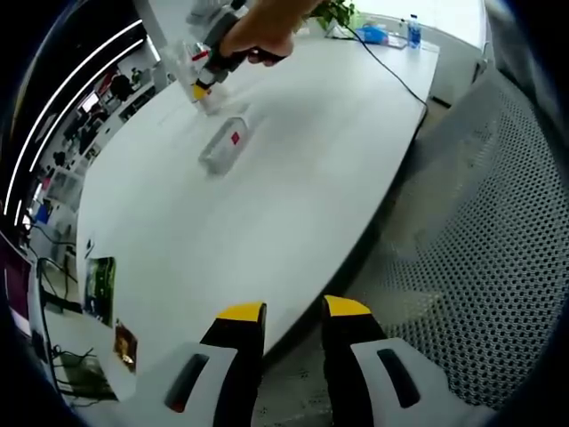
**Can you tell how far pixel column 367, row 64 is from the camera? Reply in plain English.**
The distance between the lens and pixel column 367, row 64 is 0.344 m.

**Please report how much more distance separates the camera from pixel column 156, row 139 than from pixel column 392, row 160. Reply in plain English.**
The difference in camera distance, pixel column 156, row 139 minus pixel column 392, row 160, is 0.166 m.

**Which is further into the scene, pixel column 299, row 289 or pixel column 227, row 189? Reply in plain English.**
Given pixel column 299, row 289 and pixel column 227, row 189, the farther one from the lens is pixel column 227, row 189.

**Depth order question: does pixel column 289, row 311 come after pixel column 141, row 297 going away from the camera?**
nope

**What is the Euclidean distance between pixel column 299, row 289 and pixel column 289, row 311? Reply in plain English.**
distance from pixel column 299, row 289 to pixel column 289, row 311 is roughly 0.020 m

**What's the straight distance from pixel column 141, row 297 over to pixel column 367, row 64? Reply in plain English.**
The actual distance between pixel column 141, row 297 and pixel column 367, row 64 is close to 0.653 m.

